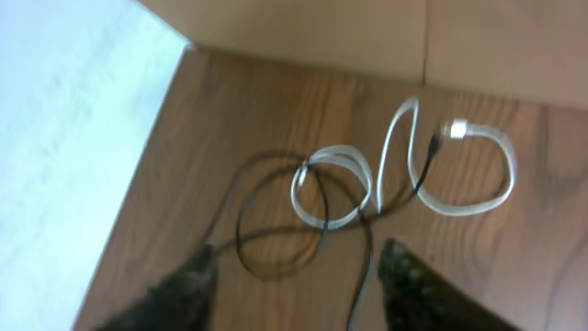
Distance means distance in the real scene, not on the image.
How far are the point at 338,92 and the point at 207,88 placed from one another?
227 mm

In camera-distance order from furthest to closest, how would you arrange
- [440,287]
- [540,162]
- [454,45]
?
[540,162], [454,45], [440,287]

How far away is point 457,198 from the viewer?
324 mm

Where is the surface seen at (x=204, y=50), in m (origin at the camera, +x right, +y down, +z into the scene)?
(-0.152, -0.200, 0.520)

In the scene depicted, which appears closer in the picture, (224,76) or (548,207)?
(548,207)

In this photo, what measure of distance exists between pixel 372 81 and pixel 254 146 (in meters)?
0.187

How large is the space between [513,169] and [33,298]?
2.160 feet

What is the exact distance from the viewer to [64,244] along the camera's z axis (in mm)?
455

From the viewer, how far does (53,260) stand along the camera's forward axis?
44.9 cm

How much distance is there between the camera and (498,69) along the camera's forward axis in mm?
288

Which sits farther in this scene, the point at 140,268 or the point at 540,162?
the point at 140,268

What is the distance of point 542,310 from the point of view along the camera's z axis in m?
0.279

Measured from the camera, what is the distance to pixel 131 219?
503 millimetres

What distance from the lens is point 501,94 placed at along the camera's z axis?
32.7 cm

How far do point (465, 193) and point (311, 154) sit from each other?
18.5cm

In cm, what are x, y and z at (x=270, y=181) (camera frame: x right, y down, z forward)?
(-2.9, 2.4, 41.6)

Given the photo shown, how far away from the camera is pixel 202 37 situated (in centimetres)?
48.5
